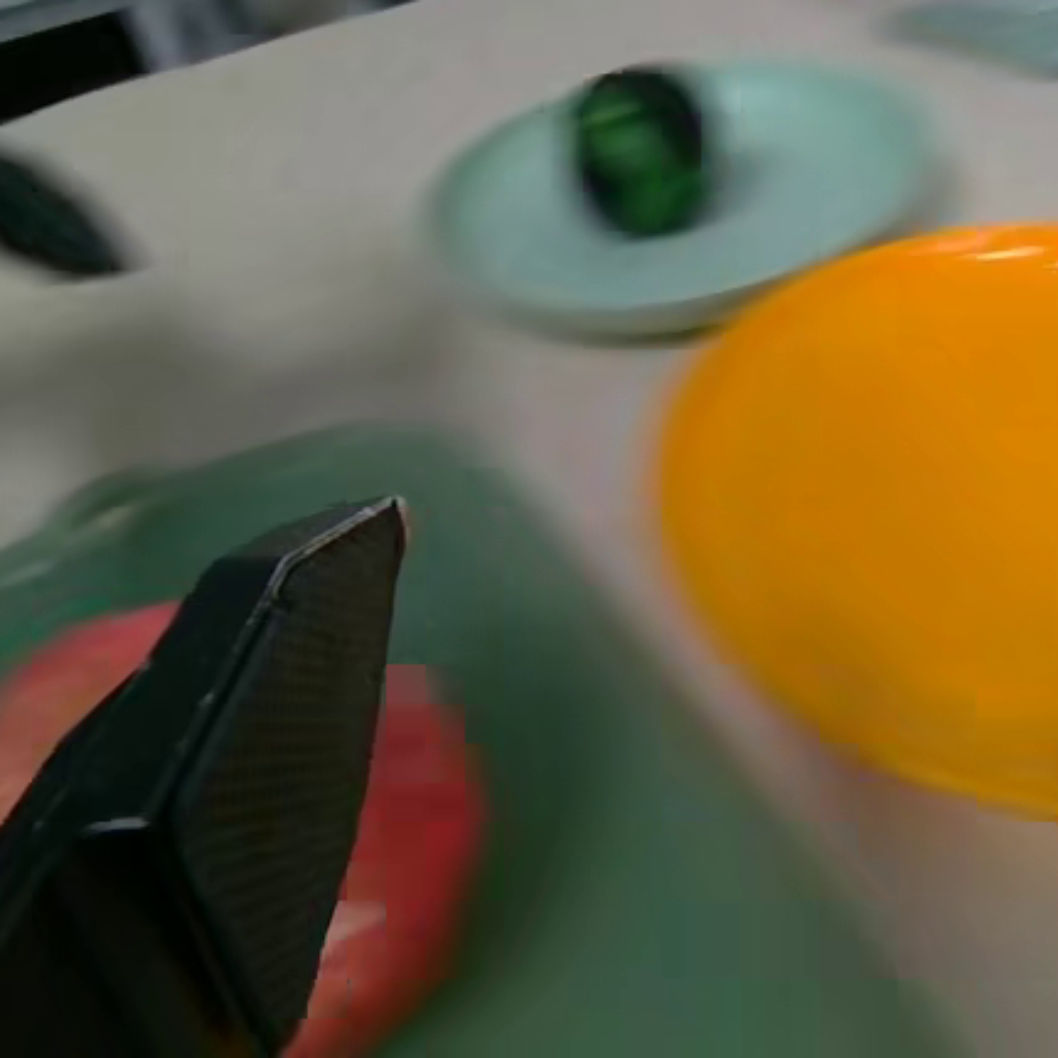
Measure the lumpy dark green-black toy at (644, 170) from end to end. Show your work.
True span ≈ 5.9 cm
Endpoints: (633, 70), (651, 234)
Span in pixels = √((651 − 633)² + (234 − 70)²) = 165 px
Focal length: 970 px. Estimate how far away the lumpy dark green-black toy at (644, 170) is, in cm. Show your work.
Depth = focal length × true span ÷ span in pixels = 970 × 5.9 ÷ 165 = 34.7 cm
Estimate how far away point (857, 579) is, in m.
0.230
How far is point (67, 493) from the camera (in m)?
0.307
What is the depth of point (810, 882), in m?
0.180
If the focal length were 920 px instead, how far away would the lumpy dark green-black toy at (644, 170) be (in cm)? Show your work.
Depth = focal length × true span ÷ span in pixels = 920 × 5.9 ÷ 165 = 32.9 cm
